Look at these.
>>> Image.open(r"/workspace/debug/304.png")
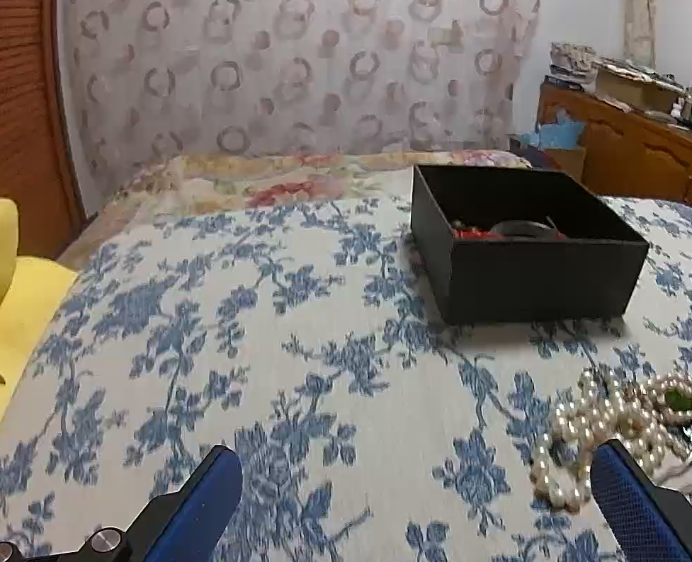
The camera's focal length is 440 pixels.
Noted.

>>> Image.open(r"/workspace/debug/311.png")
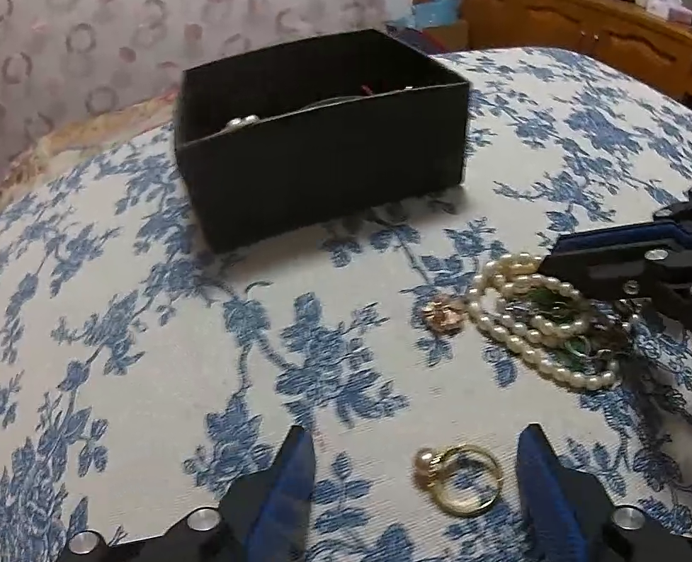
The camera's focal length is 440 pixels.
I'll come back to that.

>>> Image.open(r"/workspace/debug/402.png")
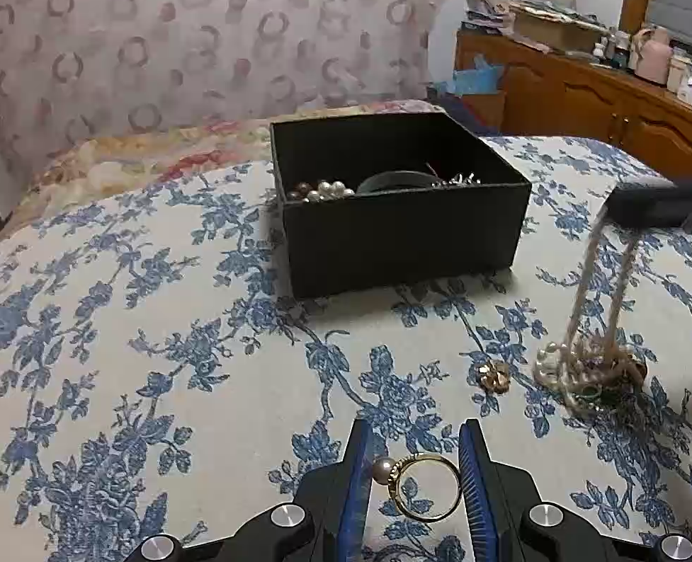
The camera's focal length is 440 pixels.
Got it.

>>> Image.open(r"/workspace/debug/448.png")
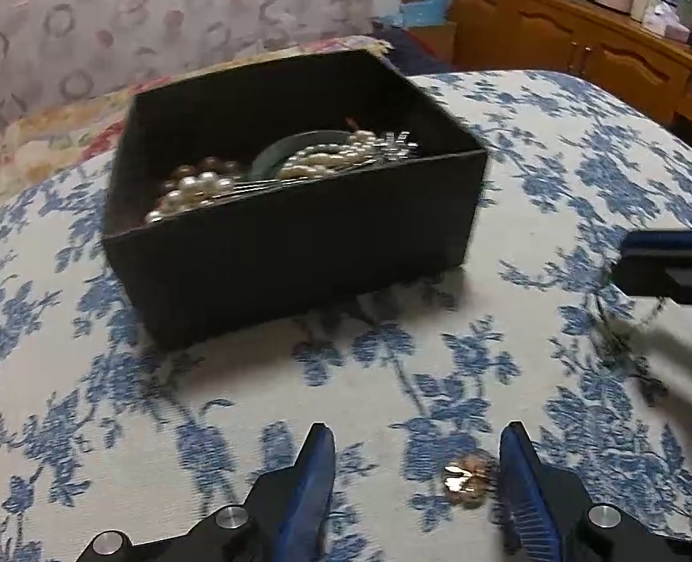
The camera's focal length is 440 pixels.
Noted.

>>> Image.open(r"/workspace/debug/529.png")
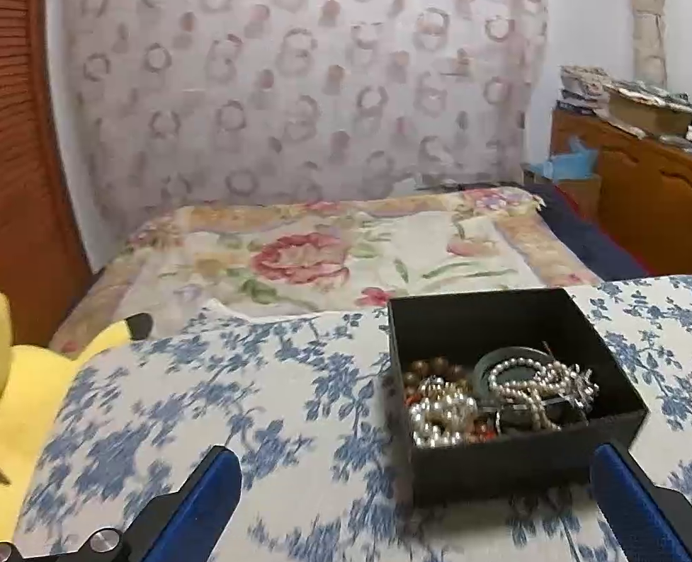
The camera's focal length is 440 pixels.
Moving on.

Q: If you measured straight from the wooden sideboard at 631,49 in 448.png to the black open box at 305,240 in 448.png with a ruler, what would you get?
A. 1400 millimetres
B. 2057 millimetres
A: A
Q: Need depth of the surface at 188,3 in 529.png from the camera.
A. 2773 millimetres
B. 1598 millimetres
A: B
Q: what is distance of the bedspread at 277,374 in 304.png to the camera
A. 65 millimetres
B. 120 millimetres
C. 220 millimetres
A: C
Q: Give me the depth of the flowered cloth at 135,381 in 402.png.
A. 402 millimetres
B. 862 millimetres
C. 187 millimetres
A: C
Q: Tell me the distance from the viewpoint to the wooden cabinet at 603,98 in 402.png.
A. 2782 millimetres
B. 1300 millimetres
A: B
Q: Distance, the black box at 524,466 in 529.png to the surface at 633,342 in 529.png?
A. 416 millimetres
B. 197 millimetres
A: B
